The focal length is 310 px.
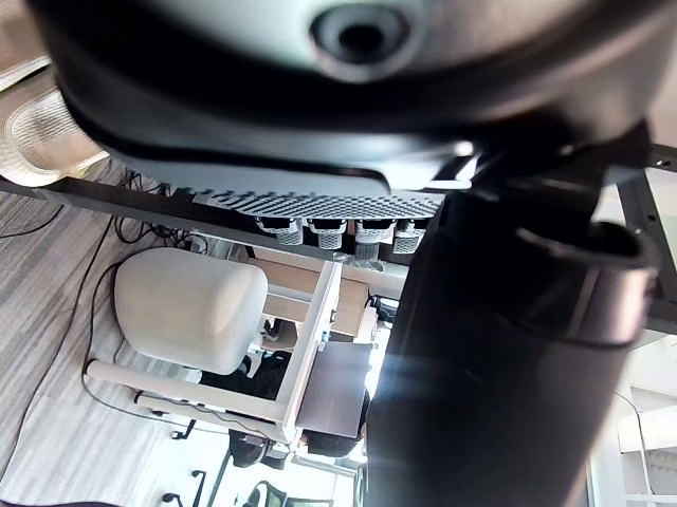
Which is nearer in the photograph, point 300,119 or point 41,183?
point 300,119

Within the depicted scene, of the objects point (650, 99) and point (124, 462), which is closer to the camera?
point (650, 99)

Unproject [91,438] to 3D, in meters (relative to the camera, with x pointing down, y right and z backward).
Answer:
(0.556, -0.859, -1.026)

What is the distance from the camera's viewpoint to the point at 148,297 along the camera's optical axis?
98.0 cm

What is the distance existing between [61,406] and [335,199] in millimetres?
1249

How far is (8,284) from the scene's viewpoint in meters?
0.70

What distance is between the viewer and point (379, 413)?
6.7 centimetres

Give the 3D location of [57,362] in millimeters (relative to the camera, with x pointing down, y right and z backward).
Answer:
(258, -819, -866)

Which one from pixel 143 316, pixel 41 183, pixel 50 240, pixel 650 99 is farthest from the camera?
pixel 143 316

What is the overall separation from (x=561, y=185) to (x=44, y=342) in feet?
3.80

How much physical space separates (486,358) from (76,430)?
135.3cm

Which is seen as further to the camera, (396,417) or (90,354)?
(90,354)

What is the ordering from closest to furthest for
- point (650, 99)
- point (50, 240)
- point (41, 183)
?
point (650, 99) < point (41, 183) < point (50, 240)

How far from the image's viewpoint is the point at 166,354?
3.522ft

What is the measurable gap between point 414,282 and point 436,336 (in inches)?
0.45

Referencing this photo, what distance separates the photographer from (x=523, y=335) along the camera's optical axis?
49 mm

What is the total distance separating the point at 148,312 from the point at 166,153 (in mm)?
1153

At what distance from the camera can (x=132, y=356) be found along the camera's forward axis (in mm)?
1156

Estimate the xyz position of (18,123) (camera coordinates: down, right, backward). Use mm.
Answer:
(-132, -299, -273)

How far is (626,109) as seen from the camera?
41 mm

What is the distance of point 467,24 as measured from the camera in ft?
0.12

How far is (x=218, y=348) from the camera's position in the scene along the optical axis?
102.9 cm

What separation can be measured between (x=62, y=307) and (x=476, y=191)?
1.14 metres
